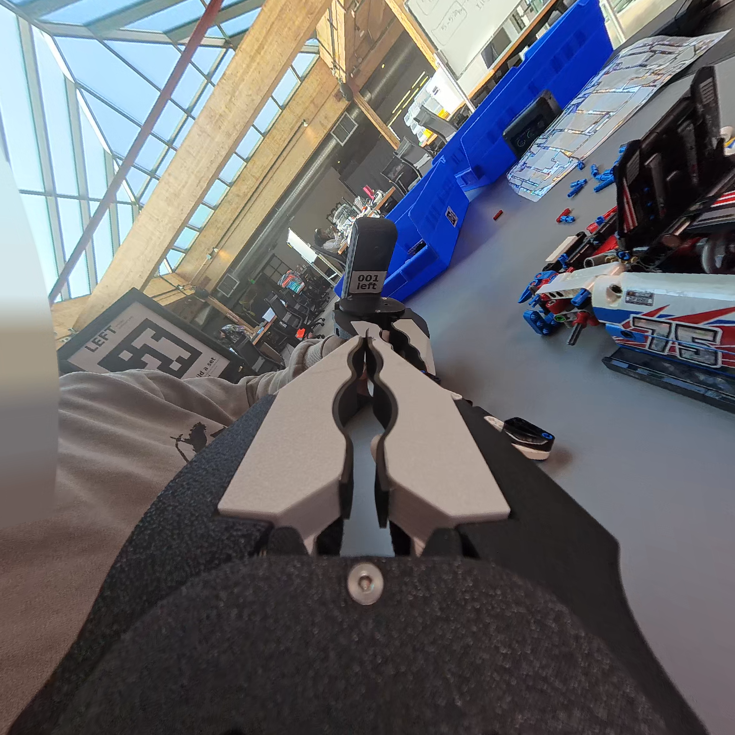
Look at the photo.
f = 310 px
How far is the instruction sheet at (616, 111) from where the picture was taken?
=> From the lens, the instruction sheet at (616, 111) is about 0.357 m away.
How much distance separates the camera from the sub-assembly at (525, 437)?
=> The scene depth at the sub-assembly at (525, 437) is 0.165 m.
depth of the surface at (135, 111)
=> The distance between the lens and the surface at (135, 111) is 4.903 m.
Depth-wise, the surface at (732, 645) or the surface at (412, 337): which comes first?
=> Comparing the surface at (732, 645) with the surface at (412, 337), the nearer to the camera is the surface at (732, 645).
